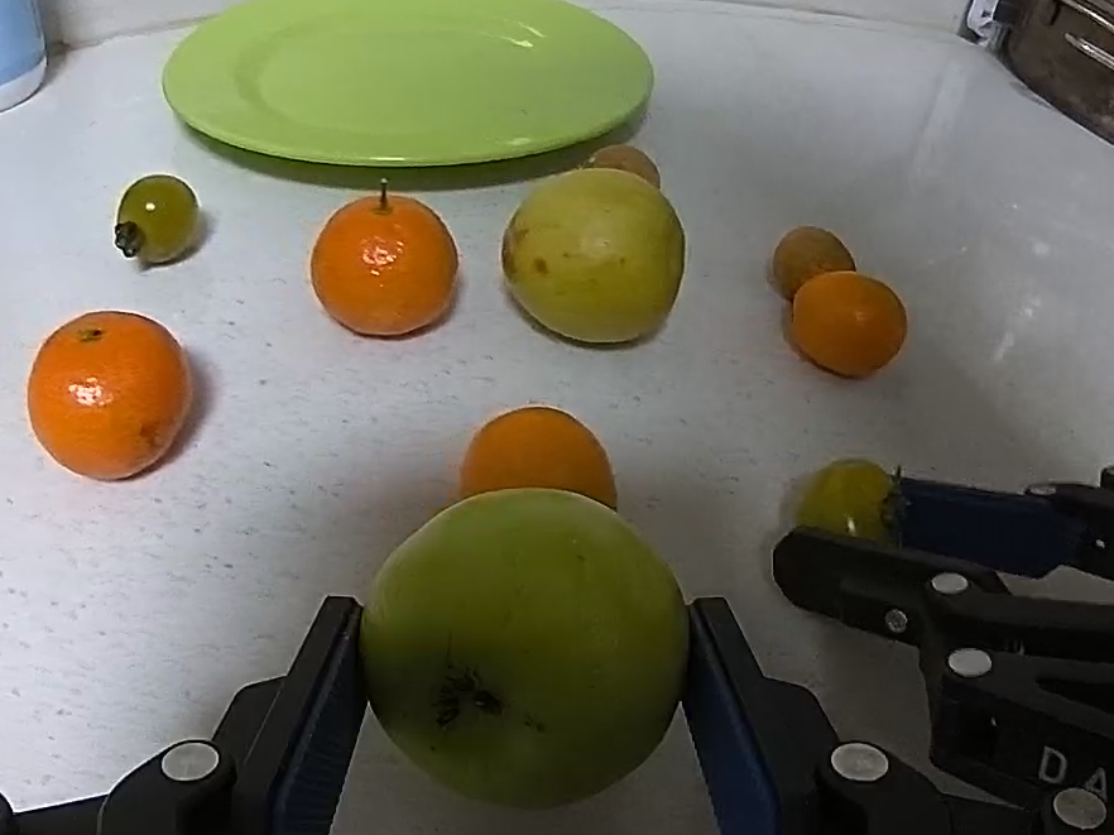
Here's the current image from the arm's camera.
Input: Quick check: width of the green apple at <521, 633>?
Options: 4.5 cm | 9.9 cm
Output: 4.5 cm
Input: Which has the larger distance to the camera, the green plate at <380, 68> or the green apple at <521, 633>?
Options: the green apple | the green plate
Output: the green plate
